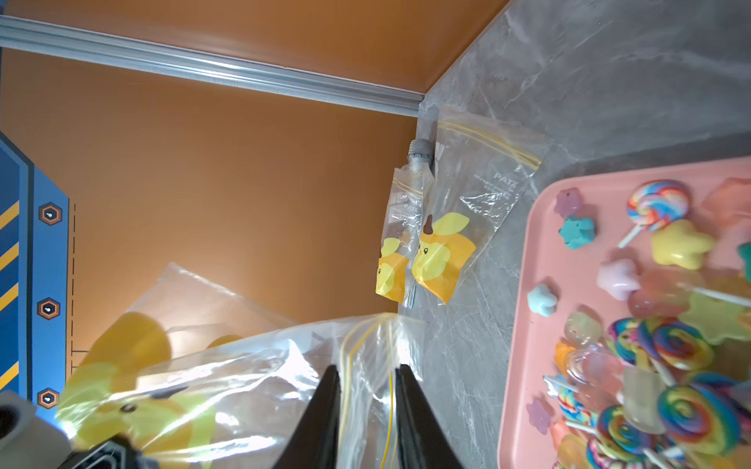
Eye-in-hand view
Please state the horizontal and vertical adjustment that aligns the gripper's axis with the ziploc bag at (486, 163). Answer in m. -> You'd move 0.13 metres right and 0.02 metres up.
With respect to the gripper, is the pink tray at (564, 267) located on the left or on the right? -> I'd say right.
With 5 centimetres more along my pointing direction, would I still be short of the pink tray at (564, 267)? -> yep
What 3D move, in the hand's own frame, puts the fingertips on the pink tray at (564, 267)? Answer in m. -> Move 0.15 metres right, 0.03 metres down and 0.11 metres forward.
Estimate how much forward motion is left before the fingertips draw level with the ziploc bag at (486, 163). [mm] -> About 222 millimetres.
